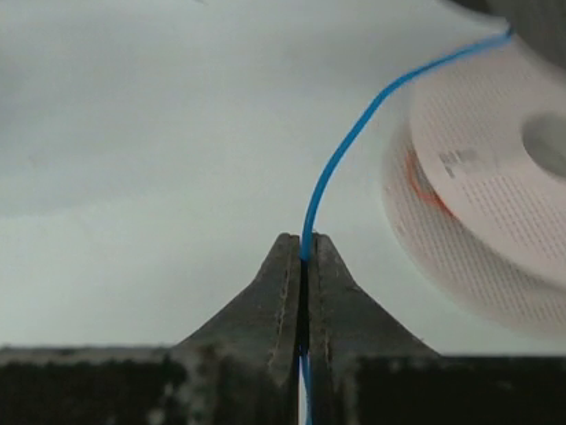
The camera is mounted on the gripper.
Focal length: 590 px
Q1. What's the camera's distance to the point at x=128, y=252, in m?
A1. 0.353 meters.

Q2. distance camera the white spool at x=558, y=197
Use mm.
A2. 337 millimeters.

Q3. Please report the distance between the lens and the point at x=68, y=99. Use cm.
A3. 40.4 centimeters.

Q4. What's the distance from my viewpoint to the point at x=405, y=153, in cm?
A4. 42.1 centimeters.

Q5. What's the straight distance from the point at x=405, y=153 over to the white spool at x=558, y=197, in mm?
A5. 116 millimeters.

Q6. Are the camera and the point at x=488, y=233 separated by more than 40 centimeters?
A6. No.

